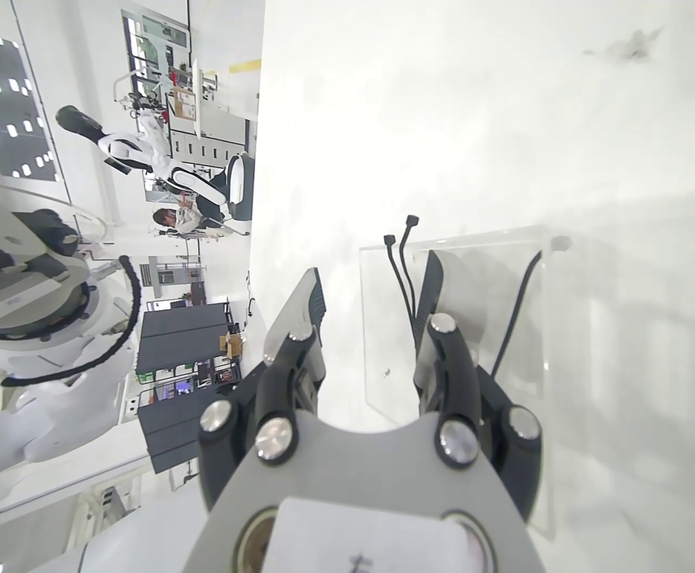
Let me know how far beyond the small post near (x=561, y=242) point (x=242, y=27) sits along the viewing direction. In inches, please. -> 110.6 inches
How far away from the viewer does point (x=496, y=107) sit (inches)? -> 4.6 inches
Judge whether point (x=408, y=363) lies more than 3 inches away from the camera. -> yes
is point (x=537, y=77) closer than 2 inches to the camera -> no
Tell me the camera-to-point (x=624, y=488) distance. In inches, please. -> 3.4 inches
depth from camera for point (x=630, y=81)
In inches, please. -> 3.2 inches
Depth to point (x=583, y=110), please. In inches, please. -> 3.6 inches
